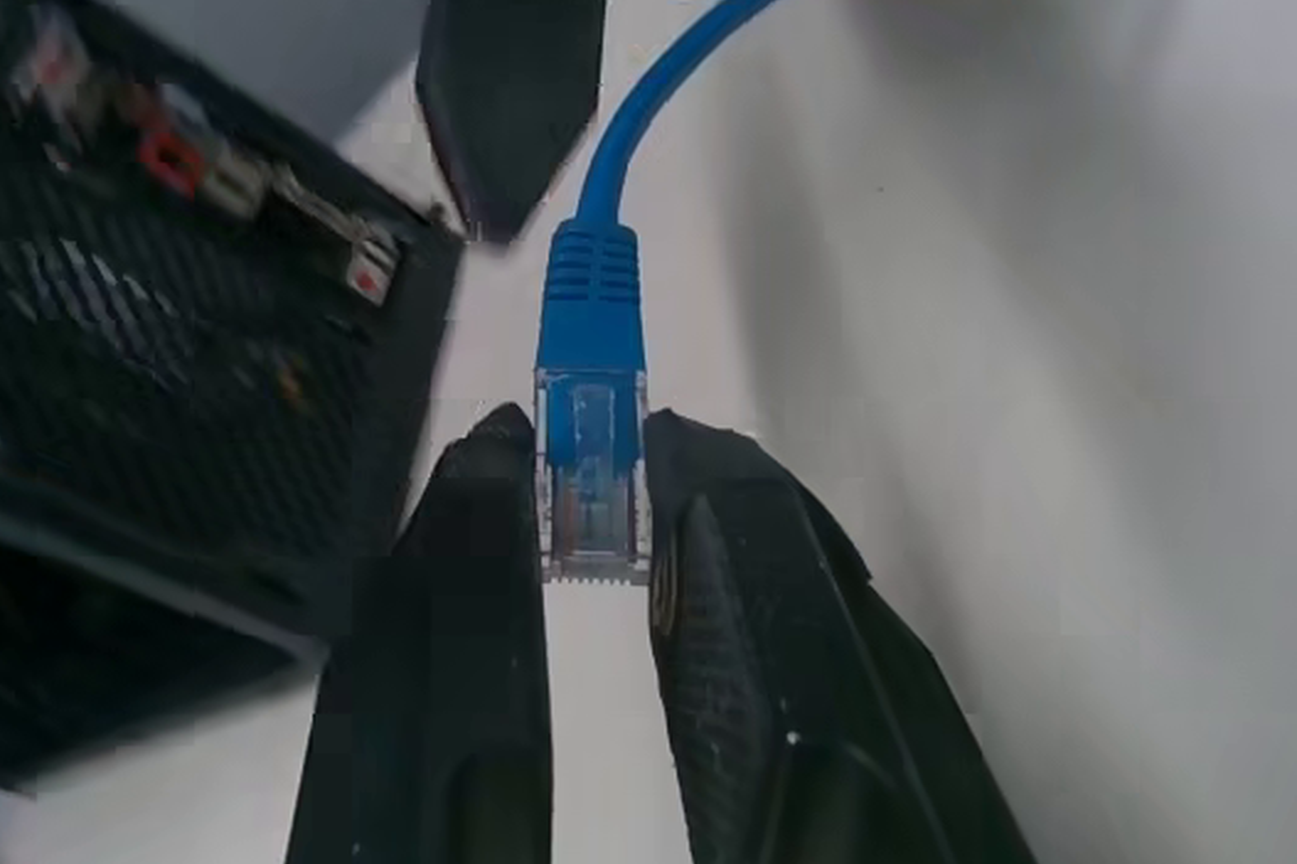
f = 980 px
### Along the viewing direction, how far away is the plug at 594,508?
0.093 meters.

### How long is the plug at 594,508 at its longest point?
0.037 meters.

### Give your best guess for how wide the plug at 594,508 is.
0.011 meters.

